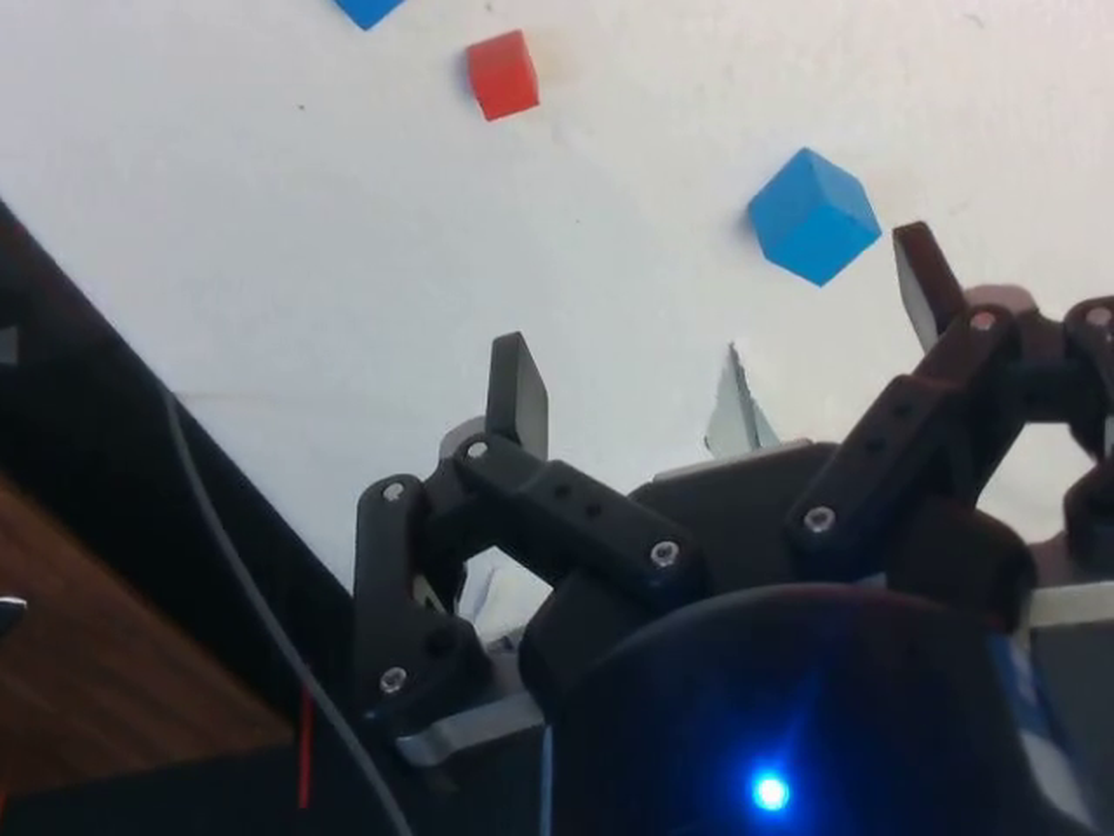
Someone mistakenly called the bigger of these two the smaller one. Which did they call smaller, the large blue block at (813, 218) or the small red block at (500, 68)? Answer: The large blue block
A vertical partition drawn in the image halfway between the large blue block at (813, 218) and the small red block at (500, 68) splits the picture in two. Which part holds the large blue block at (813, 218): left or right? Answer: Right
If I'm facing the camera, should I look to my right or left of the large blue block at (813, 218) to find the small red block at (500, 68)? Answer: Right
From a fixed spot the same distance from both, which of the small red block at (500, 68) or the large blue block at (813, 218) would need more zoom to fill the frame? Answer: The small red block
